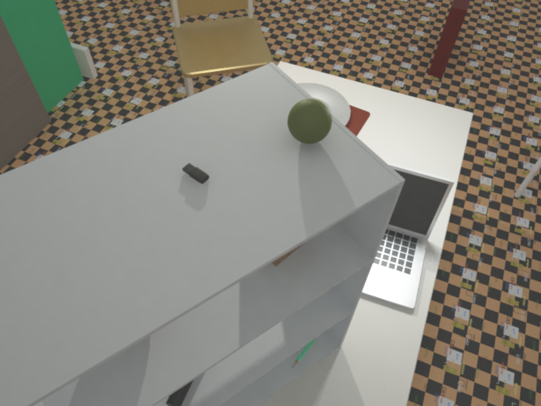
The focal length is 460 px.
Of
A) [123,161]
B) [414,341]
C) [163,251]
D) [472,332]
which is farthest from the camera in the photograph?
[472,332]

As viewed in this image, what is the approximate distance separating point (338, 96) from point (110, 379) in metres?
1.153

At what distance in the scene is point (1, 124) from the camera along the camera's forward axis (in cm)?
227.1

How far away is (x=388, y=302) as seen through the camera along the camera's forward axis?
107.9 cm

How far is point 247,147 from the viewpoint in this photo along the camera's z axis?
601mm

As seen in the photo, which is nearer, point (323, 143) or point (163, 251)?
point (163, 251)

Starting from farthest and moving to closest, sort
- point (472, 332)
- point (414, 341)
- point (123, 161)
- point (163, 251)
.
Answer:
point (472, 332) > point (414, 341) > point (123, 161) > point (163, 251)

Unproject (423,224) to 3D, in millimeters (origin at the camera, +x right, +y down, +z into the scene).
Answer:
(382, 53, 1157)

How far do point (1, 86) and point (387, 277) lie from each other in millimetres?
2036

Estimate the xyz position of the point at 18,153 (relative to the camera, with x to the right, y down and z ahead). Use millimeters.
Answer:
(-1322, -257, 2436)

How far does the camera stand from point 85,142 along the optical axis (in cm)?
60.2

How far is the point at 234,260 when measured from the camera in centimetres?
49.9

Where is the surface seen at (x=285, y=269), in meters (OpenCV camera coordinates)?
(0.023, 0.101, 0.705)

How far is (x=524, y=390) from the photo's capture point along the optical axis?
1.749 metres

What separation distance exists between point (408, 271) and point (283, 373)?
38.8 centimetres

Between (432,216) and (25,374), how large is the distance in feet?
3.110

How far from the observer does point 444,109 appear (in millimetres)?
1504

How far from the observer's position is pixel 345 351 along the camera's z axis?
1.016 m

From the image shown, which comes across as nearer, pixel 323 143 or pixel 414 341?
pixel 323 143

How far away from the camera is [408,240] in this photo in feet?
3.859

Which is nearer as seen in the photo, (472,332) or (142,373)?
(142,373)

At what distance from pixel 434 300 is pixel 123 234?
1.728 metres

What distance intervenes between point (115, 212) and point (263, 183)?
176 millimetres
